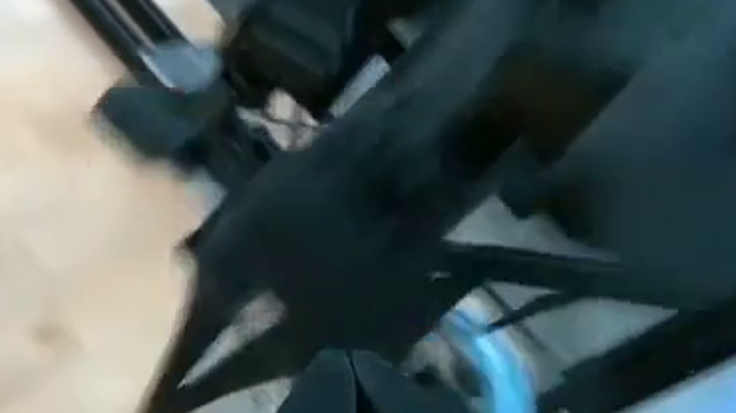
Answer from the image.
Prompt: Please report the distance between the lens and the spot at (x=279, y=6).
Response: Roughly 49.2 centimetres.

Prompt: Please report the distance between the lens and the spot at (x=237, y=235).
Response: Roughly 21.9 centimetres.

Prompt: Please report the distance between the lens and the spot at (x=414, y=177).
Response: Roughly 21.3 centimetres.

Prompt: Please report the distance between the lens and the spot at (x=359, y=181).
Response: Roughly 21.7 centimetres.

Prompt: Please report the distance between the lens and the spot at (x=223, y=390).
Response: Roughly 23.4 centimetres.

Prompt: Please report the distance between the lens and the spot at (x=259, y=362).
Response: Roughly 22.2 centimetres.

